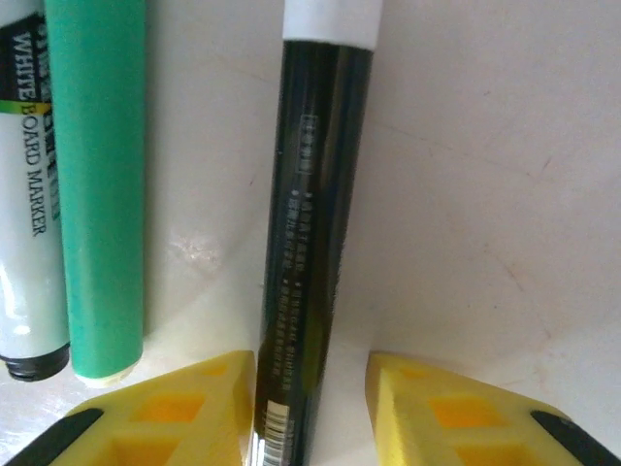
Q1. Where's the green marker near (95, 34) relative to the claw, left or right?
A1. Left.

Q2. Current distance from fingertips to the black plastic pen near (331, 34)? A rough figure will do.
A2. 3 in.

